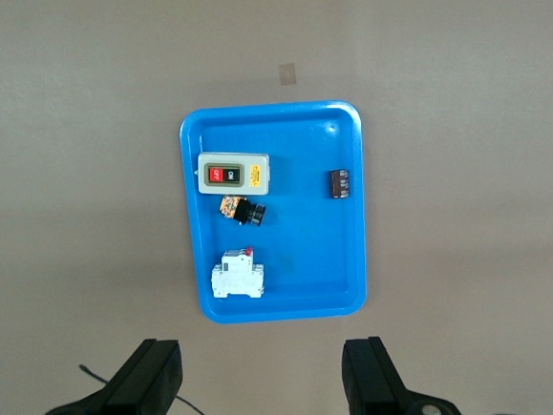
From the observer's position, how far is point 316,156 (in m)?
0.574

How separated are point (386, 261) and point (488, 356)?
0.260 metres

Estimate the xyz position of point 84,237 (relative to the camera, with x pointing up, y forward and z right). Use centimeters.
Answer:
(-4.8, 59.9, -30.8)

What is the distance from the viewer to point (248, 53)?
21.71 inches

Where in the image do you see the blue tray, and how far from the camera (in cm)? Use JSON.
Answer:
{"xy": [311, 254], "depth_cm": 60.0}

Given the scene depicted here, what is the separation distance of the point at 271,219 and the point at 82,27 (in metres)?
0.395

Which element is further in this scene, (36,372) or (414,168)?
(36,372)

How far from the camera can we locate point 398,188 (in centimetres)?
58.3

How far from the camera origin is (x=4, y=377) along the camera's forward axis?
641 mm

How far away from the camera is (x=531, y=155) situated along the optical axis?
0.572 m

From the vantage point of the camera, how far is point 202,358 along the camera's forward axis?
633 mm

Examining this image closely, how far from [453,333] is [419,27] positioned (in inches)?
19.66

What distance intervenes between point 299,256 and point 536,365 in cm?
47.1

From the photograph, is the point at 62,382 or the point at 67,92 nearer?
the point at 67,92

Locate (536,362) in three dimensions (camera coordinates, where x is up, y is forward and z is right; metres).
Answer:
(-0.274, 0.631, 0.461)

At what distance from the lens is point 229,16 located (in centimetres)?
54.3

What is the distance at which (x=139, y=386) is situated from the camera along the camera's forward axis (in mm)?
145
